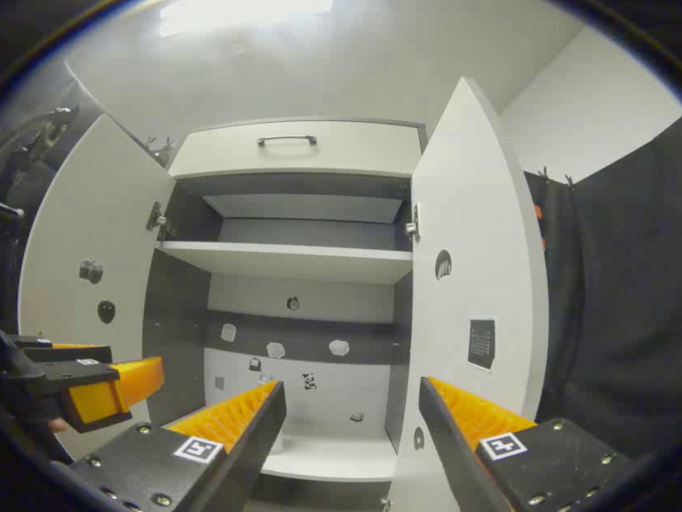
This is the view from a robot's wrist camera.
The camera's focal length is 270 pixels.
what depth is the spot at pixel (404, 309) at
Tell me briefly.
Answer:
52.0 cm or so.
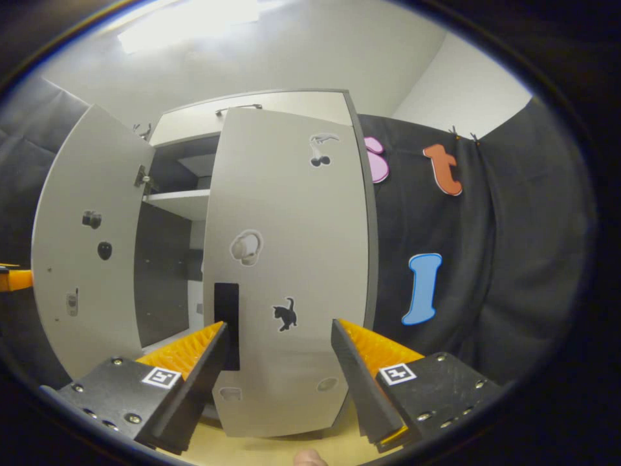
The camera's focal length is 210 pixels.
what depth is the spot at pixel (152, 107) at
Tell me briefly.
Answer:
111.0 cm or so.
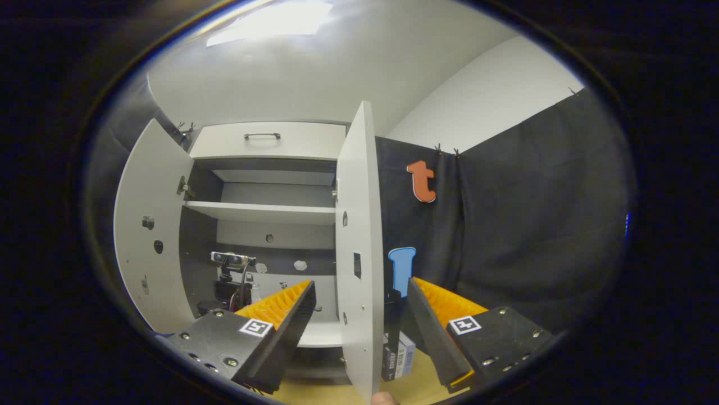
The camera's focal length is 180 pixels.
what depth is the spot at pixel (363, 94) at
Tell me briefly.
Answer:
164.9 cm or so.
